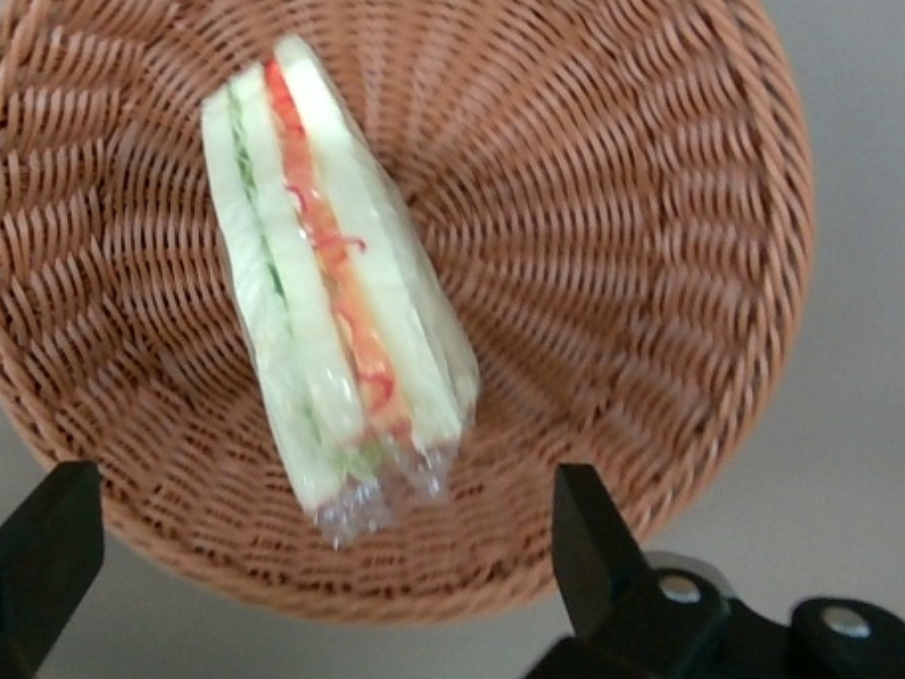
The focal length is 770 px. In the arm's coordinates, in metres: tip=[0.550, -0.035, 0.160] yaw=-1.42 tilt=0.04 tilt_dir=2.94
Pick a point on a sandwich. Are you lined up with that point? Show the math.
Sandwich: at (336, 280)
Going straight down, the gripper lands at: (344, 402)
Error right in the picture ≈ -0.003 m
Error up in the picture ≈ 0.026 m
Picture right, in the arm's axes = (cos(yaw), sin(yaw)) = (cos(-1.42), sin(-1.42)) = (0.150, -0.989)
Picture up, in the arm's axes = (-sin(yaw), cos(yaw)) = (0.989, 0.150)
Move = error right × picture right + error up × picture up = -0.003 × (0.150, -0.989) + 0.026 × (0.989, 0.150) = (0.025, 0.007) m
Target = tip + move = (0.550, -0.035) + (0.025, 0.007) = (0.575, -0.028) m
Distance to move = √(0.025² + 0.007²) = 0.026 m
Lined up (within 0.02 m)? 0.026 ≥ 0.02, so no
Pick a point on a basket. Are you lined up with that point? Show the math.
Basket: at (624, 122)
Going straight down, the gripper lands at: (344, 402)
Error right in the picture ≈ 0.100 m
Error up in the picture ≈ 0.065 m
Picture right, in the arm's axes = (cos(yaw), sin(yaw)) = (cos(-1.42), sin(-1.42)) = (0.150, -0.989)
Picture up, in the arm's axes = (-sin(yaw), cos(yaw)) = (0.989, 0.150)
Move = error right × picture right + error up × picture up = 0.100 × (0.150, -0.989) + 0.065 × (0.989, 0.150) = (0.079, -0.089) m
Target = tip + move = (0.550, -0.035) + (0.079, -0.089) = (0.629, -0.124) m
Distance to move = √(0.079² + (-0.089)²) = 0.119 m
Lined up (within 0.02 m)? 0.119 ≥ 0.02, so no
